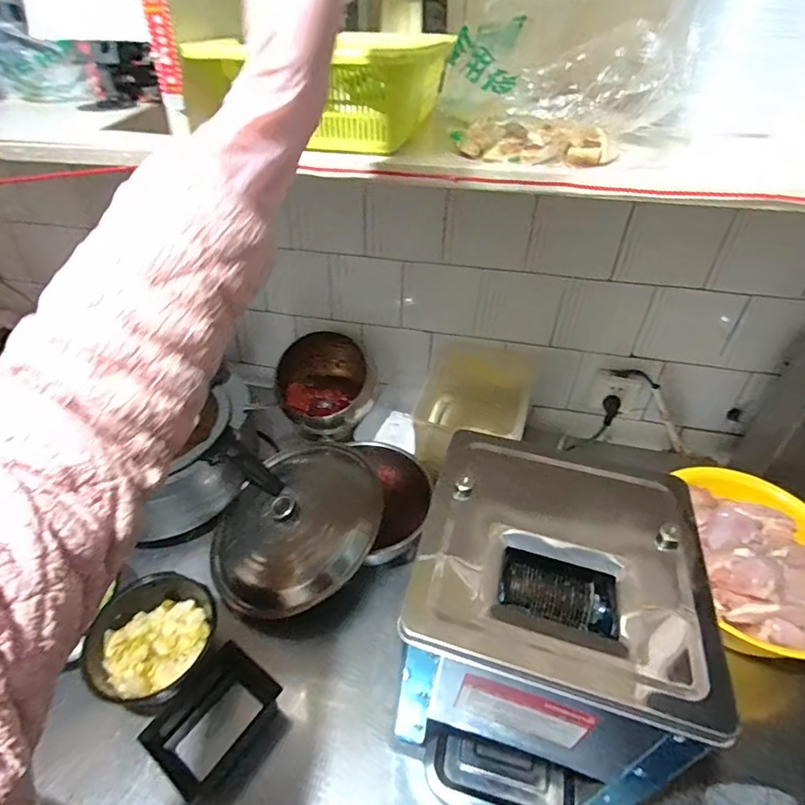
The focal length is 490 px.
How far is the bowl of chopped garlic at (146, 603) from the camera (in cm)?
69.4
